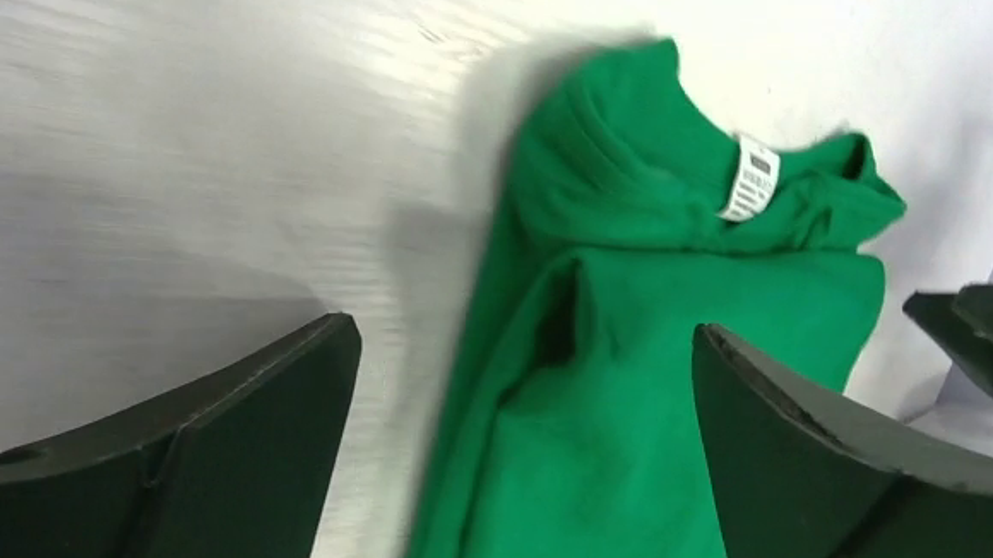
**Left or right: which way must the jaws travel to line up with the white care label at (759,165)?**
right

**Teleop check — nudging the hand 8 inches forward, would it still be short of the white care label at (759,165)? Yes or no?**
no

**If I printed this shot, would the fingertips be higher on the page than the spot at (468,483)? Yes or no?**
yes

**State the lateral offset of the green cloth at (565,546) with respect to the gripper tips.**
0.5 inches right

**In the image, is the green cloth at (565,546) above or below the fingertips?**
below

